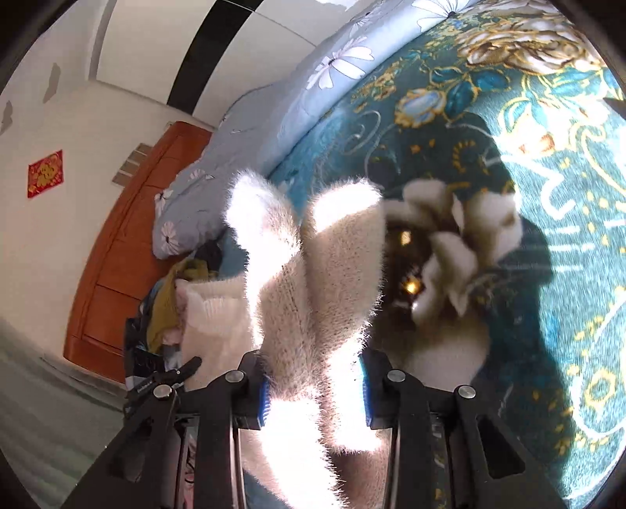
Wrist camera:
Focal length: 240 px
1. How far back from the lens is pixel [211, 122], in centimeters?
approx. 164.9 centimeters
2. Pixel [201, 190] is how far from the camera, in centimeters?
approx. 91.4 centimeters
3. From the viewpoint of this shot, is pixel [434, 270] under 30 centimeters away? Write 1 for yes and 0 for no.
1
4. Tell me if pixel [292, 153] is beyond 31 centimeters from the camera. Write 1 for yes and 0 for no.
1
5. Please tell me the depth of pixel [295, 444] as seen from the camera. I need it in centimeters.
approx. 8.3 centimeters
